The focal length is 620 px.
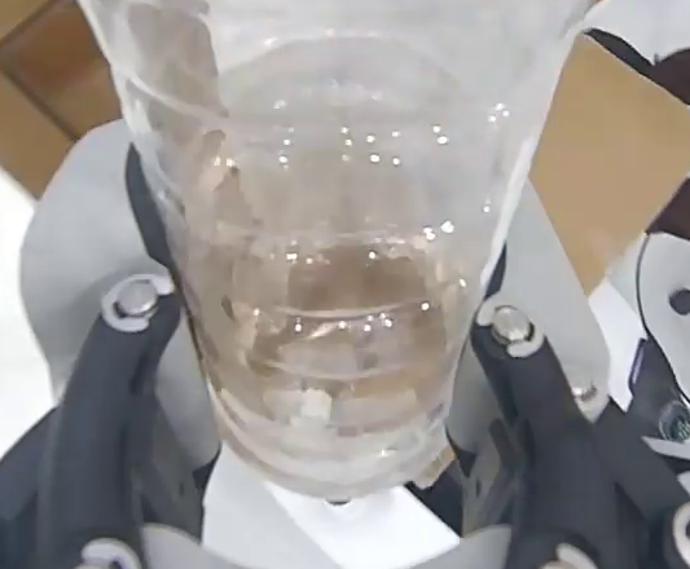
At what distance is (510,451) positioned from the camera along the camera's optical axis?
86 millimetres

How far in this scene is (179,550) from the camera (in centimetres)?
6.8

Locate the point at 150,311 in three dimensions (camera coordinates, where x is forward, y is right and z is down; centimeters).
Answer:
(9.4, -2.9, 0.4)

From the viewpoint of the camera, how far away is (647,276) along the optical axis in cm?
143.8

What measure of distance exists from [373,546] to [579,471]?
2.325 feet

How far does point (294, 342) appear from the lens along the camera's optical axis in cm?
10.6

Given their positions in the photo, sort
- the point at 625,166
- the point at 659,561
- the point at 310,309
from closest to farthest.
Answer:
the point at 659,561
the point at 310,309
the point at 625,166

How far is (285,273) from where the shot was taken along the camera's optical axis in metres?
0.095

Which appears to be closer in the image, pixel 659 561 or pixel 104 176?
pixel 659 561

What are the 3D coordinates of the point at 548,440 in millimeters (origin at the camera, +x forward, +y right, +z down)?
(81, 25, 19)

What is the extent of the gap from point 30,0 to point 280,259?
0.310 metres

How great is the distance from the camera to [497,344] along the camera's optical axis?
0.310 ft

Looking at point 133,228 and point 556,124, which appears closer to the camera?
point 133,228

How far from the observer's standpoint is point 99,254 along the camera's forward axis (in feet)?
0.345

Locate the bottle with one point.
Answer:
(346, 3)

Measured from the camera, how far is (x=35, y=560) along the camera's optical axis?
71 millimetres

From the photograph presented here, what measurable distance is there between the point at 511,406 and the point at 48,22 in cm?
35.3

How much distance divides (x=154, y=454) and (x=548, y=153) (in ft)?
1.192
